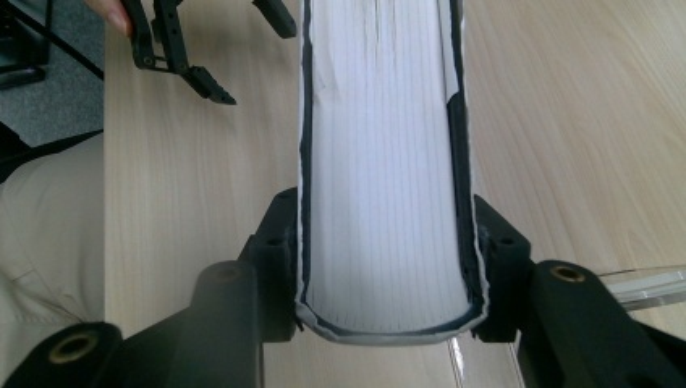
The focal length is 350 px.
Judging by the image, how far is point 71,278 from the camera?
1.162 ft

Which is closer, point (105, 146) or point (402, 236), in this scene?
point (402, 236)

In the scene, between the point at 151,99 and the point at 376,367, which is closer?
the point at 376,367

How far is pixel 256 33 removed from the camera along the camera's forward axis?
0.342m

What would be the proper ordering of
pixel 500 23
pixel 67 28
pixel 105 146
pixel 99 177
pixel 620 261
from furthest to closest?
1. pixel 67 28
2. pixel 99 177
3. pixel 500 23
4. pixel 105 146
5. pixel 620 261

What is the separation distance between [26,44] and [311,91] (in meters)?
1.422

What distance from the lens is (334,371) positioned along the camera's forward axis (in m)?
0.256

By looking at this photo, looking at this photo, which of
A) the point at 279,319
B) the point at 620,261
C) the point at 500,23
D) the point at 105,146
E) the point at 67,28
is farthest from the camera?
the point at 67,28

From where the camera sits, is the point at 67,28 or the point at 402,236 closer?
the point at 402,236

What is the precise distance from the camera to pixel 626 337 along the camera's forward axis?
54 mm

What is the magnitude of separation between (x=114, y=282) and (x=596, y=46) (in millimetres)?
477

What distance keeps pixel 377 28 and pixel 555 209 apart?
261 millimetres

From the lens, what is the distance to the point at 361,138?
0.090m

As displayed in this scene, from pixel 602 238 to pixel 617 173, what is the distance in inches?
2.40

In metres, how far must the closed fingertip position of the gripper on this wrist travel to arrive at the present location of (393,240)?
0.029

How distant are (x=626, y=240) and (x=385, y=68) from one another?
29.7 centimetres

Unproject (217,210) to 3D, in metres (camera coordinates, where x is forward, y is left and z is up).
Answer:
(0.291, 0.104, -0.015)

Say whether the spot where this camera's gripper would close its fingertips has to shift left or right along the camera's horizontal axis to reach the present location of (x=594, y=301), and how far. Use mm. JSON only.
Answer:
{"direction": "right", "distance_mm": 36}

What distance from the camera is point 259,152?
306 millimetres

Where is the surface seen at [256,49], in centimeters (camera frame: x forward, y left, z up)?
(33.7, 8.3, 13.9)

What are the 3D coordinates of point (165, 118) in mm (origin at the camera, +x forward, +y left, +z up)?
(317, 160, 68)

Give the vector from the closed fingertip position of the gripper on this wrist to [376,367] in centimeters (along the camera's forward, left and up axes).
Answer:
(14.4, -1.6, -12.1)

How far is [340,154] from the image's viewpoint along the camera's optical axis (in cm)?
9.0

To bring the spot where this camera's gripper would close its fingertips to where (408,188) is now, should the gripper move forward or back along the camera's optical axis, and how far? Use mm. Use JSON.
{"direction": "back", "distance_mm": 25}

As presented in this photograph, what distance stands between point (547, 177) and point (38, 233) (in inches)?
19.16

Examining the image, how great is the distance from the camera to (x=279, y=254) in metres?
0.077

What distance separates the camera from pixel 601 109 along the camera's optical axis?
0.317 metres
